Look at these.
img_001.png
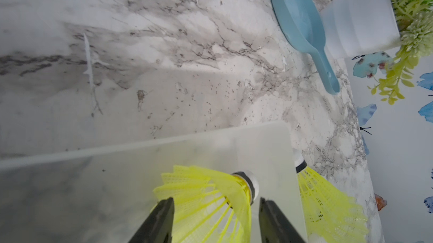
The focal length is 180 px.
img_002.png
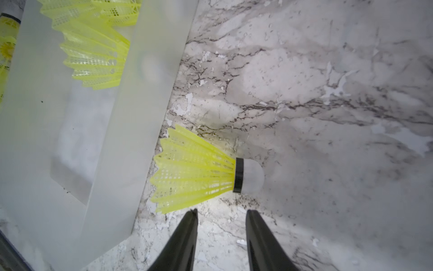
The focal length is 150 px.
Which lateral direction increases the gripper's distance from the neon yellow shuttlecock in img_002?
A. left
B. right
B.
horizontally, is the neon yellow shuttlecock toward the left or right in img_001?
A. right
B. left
A.
